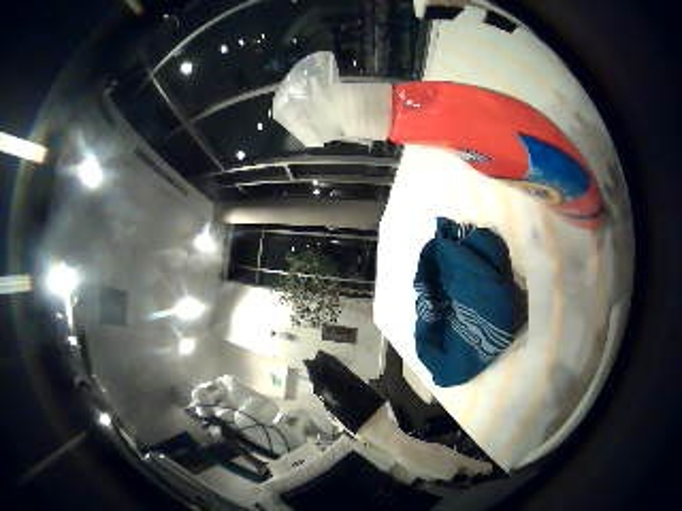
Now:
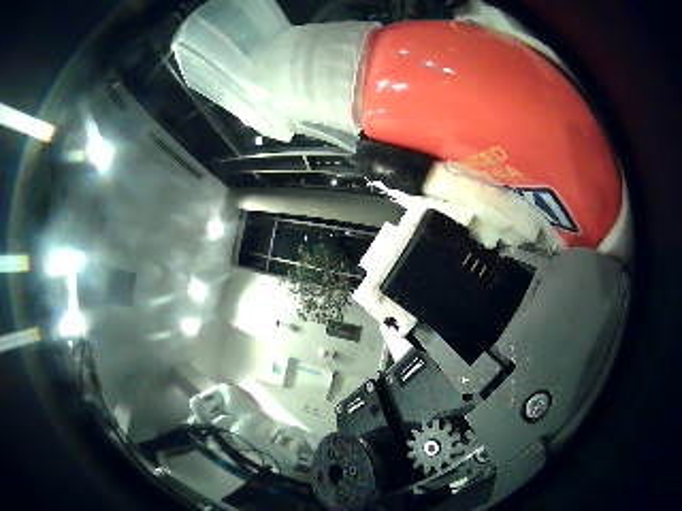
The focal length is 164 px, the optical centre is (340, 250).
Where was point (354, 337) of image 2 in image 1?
[351, 339]
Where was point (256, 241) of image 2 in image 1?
[244, 254]
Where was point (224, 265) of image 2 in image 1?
[215, 280]
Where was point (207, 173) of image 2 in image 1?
[192, 188]
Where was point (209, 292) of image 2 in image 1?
[203, 309]
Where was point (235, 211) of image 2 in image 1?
[221, 226]
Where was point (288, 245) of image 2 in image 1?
[276, 256]
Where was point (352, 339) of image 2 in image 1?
[349, 341]
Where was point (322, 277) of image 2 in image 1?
[313, 283]
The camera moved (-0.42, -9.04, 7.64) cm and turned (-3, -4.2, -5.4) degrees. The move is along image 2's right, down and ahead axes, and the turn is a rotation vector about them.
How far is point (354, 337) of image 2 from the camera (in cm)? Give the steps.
Same point in image 1: (351, 339)
Lens distortion: too large to triangulate
Estimated depth ~ 318.1 cm
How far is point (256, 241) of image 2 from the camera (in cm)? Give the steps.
Same point in image 1: (244, 254)
Lens distortion: too large to triangulate
Estimated depth ~ 406.1 cm
